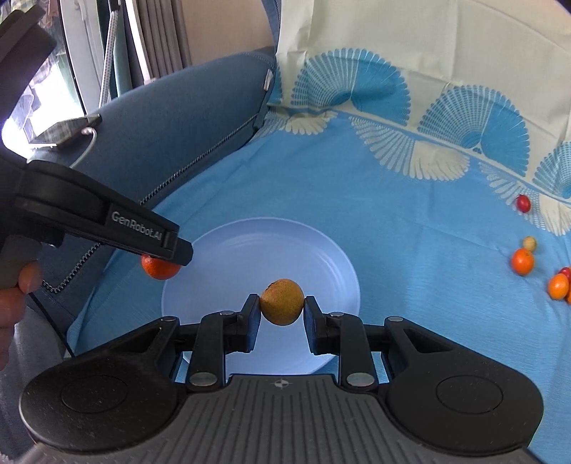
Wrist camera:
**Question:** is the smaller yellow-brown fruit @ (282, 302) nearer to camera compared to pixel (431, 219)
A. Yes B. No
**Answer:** A

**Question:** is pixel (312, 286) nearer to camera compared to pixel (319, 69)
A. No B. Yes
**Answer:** B

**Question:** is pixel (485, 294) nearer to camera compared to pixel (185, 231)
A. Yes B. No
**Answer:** A

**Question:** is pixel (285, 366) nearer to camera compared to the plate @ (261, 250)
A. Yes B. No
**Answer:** A

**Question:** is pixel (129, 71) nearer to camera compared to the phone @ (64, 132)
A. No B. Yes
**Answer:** A

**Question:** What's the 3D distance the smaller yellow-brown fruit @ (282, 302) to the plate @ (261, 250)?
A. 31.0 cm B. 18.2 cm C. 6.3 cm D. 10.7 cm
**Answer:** B

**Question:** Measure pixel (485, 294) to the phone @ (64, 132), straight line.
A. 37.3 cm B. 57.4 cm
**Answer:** B

